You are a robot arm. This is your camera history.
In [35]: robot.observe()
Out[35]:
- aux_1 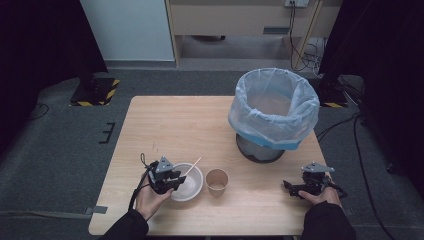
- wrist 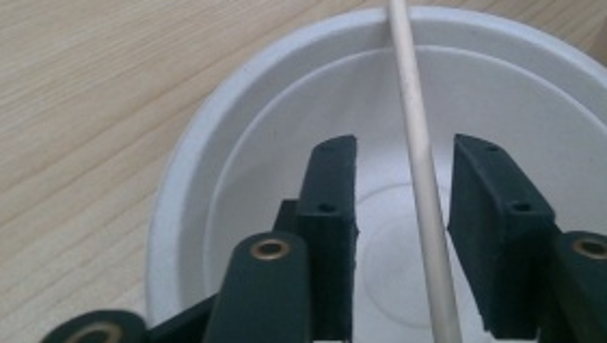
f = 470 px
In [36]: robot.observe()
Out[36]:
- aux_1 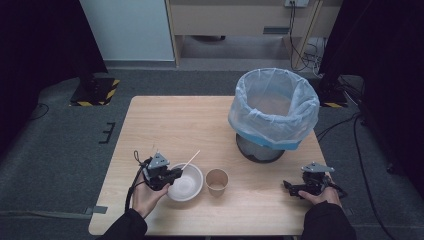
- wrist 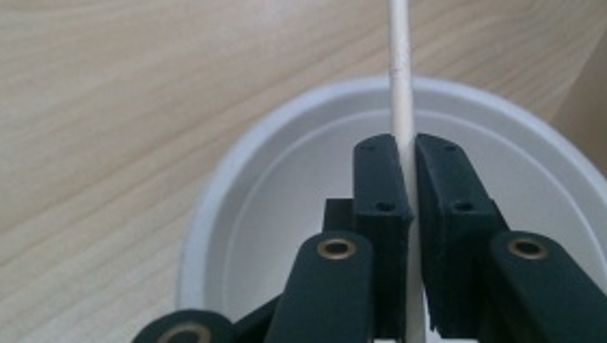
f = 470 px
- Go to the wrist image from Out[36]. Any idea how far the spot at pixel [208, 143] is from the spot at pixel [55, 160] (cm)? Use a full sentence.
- The real-world distance between the spot at pixel [208, 143] and the spot at pixel [55, 160] is approximately 5.7 cm.
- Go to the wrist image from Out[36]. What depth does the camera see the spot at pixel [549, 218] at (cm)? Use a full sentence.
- The distance from the camera to the spot at pixel [549, 218] is 15.0 cm.
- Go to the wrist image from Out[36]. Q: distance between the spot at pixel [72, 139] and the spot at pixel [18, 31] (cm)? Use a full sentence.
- Taking depth into account, the spot at pixel [72, 139] and the spot at pixel [18, 31] are 6.6 cm apart.
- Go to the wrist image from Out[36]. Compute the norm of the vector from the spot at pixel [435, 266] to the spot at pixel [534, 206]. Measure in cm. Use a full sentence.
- Measured point to point, the spot at pixel [435, 266] and the spot at pixel [534, 206] are 9.3 cm apart.
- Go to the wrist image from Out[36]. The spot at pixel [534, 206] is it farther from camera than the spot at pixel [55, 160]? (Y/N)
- N
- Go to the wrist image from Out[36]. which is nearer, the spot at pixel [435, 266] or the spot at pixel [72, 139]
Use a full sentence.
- Out of the spot at pixel [435, 266] and the spot at pixel [72, 139], closest to the camera is the spot at pixel [435, 266].
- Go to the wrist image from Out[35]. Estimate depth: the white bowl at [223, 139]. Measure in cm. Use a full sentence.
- Relative to the camera, the white bowl at [223, 139] sits at a depth of 11.8 cm.
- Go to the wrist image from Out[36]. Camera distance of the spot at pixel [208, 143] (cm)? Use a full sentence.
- The estimated depth of the spot at pixel [208, 143] from the camera is 19.6 cm.
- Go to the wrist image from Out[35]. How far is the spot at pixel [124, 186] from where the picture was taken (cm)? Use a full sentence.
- The camera sees the spot at pixel [124, 186] at a depth of 16.2 cm.
